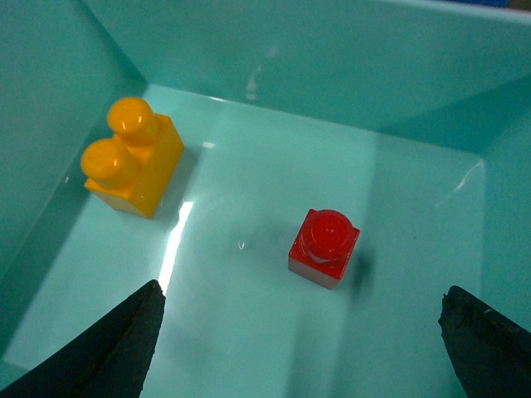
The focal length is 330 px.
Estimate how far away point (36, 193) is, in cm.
22.9
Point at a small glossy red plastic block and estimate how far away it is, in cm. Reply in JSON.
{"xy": [324, 247], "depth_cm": 16.2}
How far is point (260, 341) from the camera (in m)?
0.20
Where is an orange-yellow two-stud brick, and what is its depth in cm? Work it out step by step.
Location: (133, 165)
Opposite edges: (107, 202), (159, 114)
Span in pixels = √((159 − 107)² + (202 − 114)²) = 102 px
Physical span ≈ 6.5 cm
Depth = focal length × physical span ÷ span in pixels = 330 × 6.5 ÷ 102 = 21.0 cm
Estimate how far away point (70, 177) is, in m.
0.25
